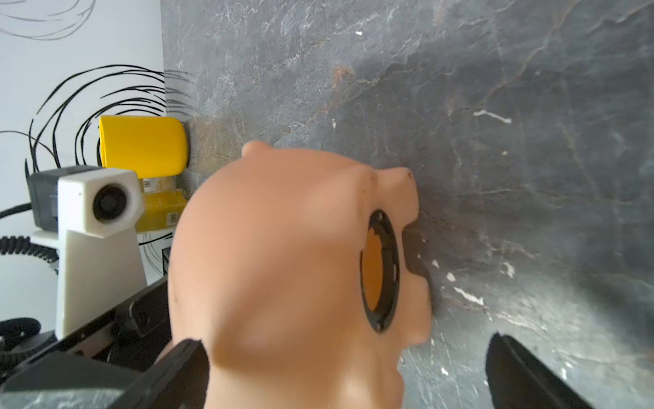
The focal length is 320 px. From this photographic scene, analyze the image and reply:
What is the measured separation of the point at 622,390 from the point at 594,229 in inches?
1.91

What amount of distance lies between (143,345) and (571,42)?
25.2 centimetres

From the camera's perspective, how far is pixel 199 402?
8.9 centimetres

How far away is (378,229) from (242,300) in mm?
54

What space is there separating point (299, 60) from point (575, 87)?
173 mm

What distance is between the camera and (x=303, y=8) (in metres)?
0.21

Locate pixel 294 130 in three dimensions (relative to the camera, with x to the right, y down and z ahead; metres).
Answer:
(-0.024, -0.053, 0.237)

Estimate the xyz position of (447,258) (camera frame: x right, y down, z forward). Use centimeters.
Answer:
(5.7, 2.3, 14.7)

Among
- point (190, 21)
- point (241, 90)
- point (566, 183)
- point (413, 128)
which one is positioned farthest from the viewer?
point (190, 21)

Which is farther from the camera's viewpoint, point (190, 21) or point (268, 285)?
point (190, 21)

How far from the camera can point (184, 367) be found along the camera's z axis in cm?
8.4

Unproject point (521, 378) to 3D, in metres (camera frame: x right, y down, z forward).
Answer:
(0.049, 0.041, 0.081)

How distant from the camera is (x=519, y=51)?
10.9 centimetres

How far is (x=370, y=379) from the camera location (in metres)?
0.10

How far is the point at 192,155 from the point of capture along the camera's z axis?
45.3cm

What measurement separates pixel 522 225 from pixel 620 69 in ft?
0.19

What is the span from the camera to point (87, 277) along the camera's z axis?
0.613 feet

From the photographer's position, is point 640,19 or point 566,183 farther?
point 566,183

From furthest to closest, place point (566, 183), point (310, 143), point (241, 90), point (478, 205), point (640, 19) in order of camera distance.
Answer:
point (241, 90)
point (310, 143)
point (478, 205)
point (566, 183)
point (640, 19)

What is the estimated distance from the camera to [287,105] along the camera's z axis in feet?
0.79

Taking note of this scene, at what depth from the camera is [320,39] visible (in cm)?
20.0

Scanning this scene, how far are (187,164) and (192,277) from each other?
0.41 metres

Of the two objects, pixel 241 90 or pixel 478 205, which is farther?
pixel 241 90
